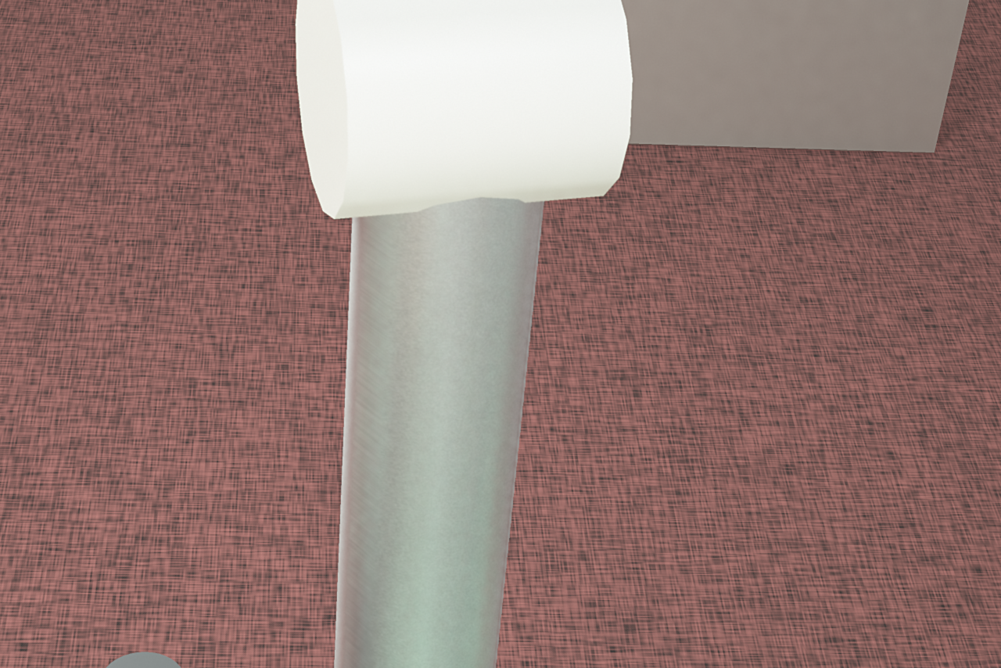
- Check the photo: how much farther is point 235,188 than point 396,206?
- The range offset of point 235,188 beyond point 396,206 is 2.06 m.
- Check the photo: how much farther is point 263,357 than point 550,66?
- The range offset of point 263,357 beyond point 550,66 is 1.80 m.
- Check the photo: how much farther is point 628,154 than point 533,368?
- The range offset of point 628,154 beyond point 533,368 is 0.39 m.
